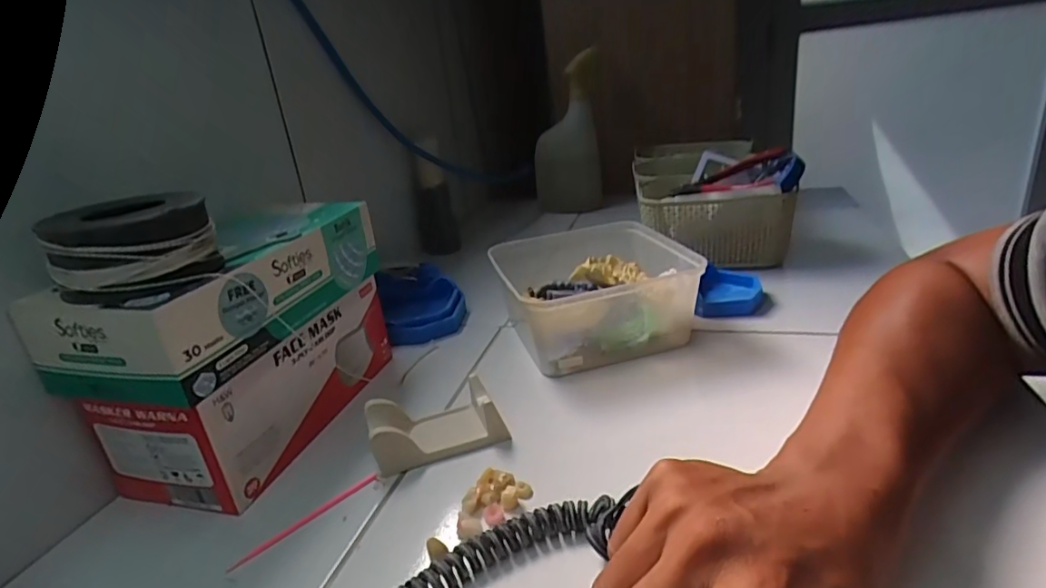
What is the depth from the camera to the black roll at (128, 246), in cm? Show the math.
Edges: (46, 267), (215, 227)
Actual size across the line of sight ≈ 10.0 cm
Apparent size = sqrt((215 - 46)^2 + (267 - 227)^2) = 174 px
Focal length ≈ 570 px
Depth = focal length * actual size / apparent size = 570 * 10.0 / 174 = 32.8 cm
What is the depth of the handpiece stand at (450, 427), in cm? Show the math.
Edges: (369, 444), (496, 406)
Actual size across the line of sight ≈ 9.2 cm
Apparent size = sqrt((496 - 369)^2 + (444 - 406)^2) = 133 px
Depth = focal length * actual size / apparent size = 570 * 9.2 / 133 = 39.4 cm
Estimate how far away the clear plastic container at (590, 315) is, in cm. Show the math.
Edges: (507, 310), (706, 261)
Actual size across the line of sight ≈ 19.4 cm
Apparent size = sqrt((706 - 507)^2 + (310 - 261)^2) = 205 px
Depth = focal length * actual size / apparent size = 570 * 19.4 / 205 = 53.9 cm
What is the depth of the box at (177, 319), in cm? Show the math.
Edges: (39, 377), (377, 251)
Actual size across the line of sight ≈ 25.6 cm
Apparent size = sqrt((377 - 39)^2 + (377 - 251)^2) = 361 px
Depth = focal length * actual size / apparent size = 570 * 25.6 / 361 = 40.4 cm
